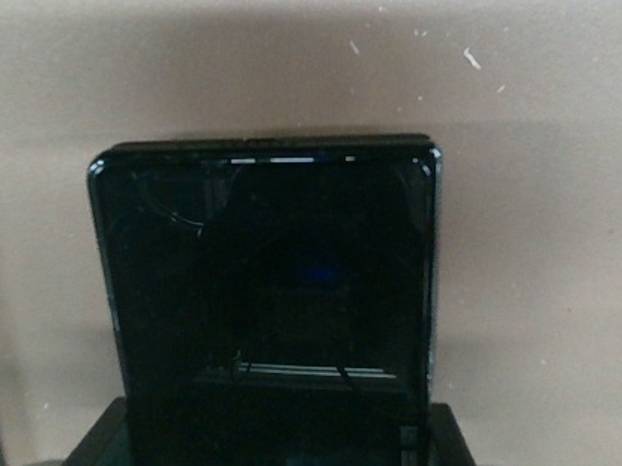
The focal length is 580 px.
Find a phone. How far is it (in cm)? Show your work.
Location: (269, 263)
Edges: (119, 352), (431, 352)
Span in the image = 431 − 119 = 312 px
Physical span ≈ 7.0 cm
Distance = focal length × physical span / span in the image = 580 × 7.0 / 312 = 13.0 cm
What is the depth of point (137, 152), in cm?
11.6
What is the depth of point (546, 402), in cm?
17.9
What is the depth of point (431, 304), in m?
0.124
